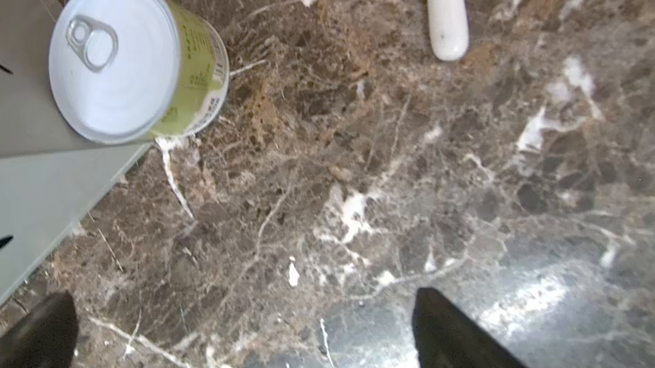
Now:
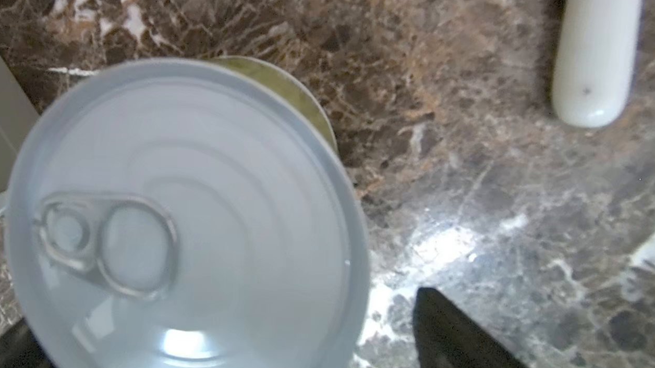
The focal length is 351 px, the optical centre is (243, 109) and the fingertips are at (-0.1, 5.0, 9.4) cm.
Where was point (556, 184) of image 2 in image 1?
[454, 103]
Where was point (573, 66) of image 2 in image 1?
[434, 24]
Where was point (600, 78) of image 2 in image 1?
[448, 27]
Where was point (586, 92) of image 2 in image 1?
[442, 37]
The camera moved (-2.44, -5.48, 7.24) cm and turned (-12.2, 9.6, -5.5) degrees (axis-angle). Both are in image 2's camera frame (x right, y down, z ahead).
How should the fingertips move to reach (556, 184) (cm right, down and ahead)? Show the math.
Match in image 1: (454, 103)
Lens distortion: small
Corrected for the turn = (454, 103) rotated by (12.2, -9.6, 5.5) degrees = (387, 47)
Shift in x = 387 - 556 = -169 px
Pixels from centre = 387 - 243 = 144 px
Depth = (focal length × move right - pixels from centre × move ahead) / shift = (351 × (-2.44) - 144 × 7.24) / (-169) = (-856.44 - 1042.56) / (-169) = -1899 / (-169) = 11.2 cm
Right of the camera = (x - centre x) × depth / focal length = (556 - 243) × 11.2 / 351 = 10.0 cm
Down from the camera = (y - centre y) × depth / focal length = (184 - 109) × 11.2 / 351 = 2.4 cm
From the fingertips = (right, down, depth) - fingertips = (10.0, 2.4, 11.2) - (-0.1, 5.0, 9.4) = (10.1, -2.6, 1.8) cm
Between the fingers? no
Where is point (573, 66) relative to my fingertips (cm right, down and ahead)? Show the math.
Match in image 1: (434, 24)
Lens distortion: small
Corrected for the turn = (434, 24) rotated by (12.2, -9.6, 5.5) degrees = (384, -34)
Shift in x = 384 - 573 = -189 px
Pixels from centre = 384 - 243 = 141 px
Depth = (focal length × move right - pixels from centre × move ahead) / shift = (351 × (-2.44) - 141 × 7.24) / (-189) = (-856.44 - 1020.84) / (-189) = -1877.28 / (-189) = 9.9 cm
Right of the camera = (x - centre x) × depth / focal length = (573 - 243) × 9.9 / 351 = 9.3 cm
Down from the camera = (y - centre y) × depth / focal length = (66 - 109) × 9.9 / 351 = -1.2 cm
From the fingertips = (right, down, depth) - fingertips = (9.3, -1.2, 9.9) - (-0.1, 5.0, 9.4) = (9.4, -6.2, 0.5) cm
Between the fingers? no
